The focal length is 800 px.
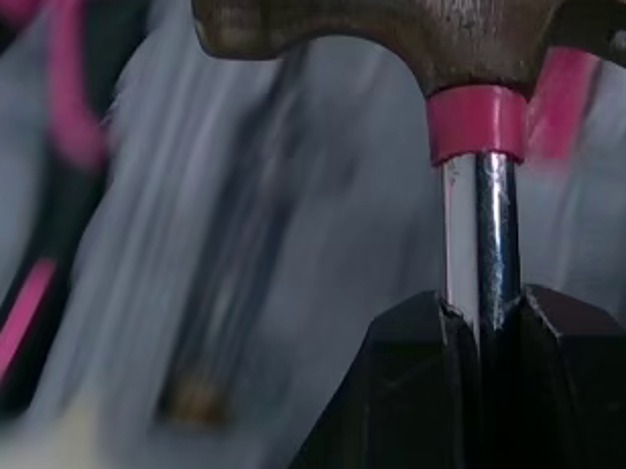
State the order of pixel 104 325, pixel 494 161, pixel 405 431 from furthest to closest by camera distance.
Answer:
pixel 104 325
pixel 494 161
pixel 405 431

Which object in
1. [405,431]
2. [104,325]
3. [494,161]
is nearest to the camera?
[405,431]

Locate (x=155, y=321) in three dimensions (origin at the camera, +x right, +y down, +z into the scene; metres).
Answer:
(-0.032, 0.018, 0.168)

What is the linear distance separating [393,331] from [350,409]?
0.046 feet

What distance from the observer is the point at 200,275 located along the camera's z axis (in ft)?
0.563

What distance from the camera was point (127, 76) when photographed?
0.182 metres

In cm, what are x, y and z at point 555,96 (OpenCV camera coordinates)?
(5.6, -3.2, 18.0)

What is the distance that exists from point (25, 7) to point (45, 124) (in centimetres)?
2.6

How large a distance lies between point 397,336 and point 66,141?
11.9cm

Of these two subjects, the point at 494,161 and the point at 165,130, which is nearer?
the point at 494,161

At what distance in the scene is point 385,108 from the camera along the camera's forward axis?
0.190m

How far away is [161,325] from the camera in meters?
0.168

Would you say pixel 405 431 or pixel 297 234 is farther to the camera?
pixel 297 234

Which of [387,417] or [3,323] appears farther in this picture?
[3,323]

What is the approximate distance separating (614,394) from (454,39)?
0.158 ft

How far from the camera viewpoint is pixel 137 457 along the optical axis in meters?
0.162

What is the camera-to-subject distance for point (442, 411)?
6.6 cm

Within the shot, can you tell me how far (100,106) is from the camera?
0.586 feet

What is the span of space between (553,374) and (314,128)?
0.401 feet

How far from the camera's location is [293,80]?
0.605 feet

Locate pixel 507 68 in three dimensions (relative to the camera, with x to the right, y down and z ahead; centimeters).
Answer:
(2.3, -2.0, 9.4)

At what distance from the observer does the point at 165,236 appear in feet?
0.566

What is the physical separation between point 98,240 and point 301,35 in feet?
0.288
